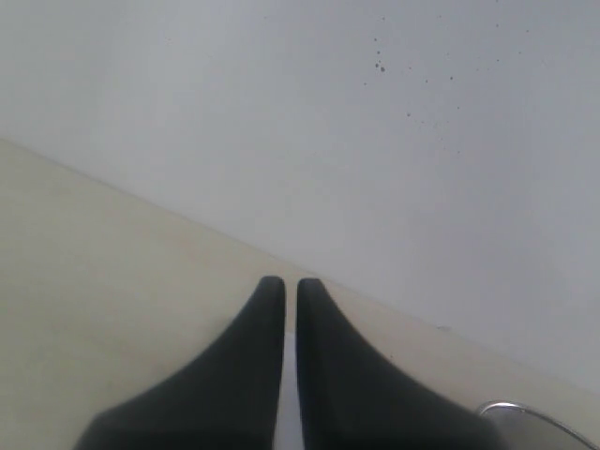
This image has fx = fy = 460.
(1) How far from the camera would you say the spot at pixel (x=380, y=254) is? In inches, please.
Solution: I'd estimate 25.6 inches.
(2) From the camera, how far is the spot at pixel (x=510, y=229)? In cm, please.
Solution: Maybe 62.8 centimeters.
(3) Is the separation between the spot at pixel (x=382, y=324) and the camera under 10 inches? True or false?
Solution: false
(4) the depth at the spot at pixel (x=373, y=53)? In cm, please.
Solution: 54.3 centimeters from the camera.
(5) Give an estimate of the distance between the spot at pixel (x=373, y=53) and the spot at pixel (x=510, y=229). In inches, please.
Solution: approx 11.9 inches
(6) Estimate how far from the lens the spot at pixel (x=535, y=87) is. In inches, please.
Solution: Maybe 21.6 inches.
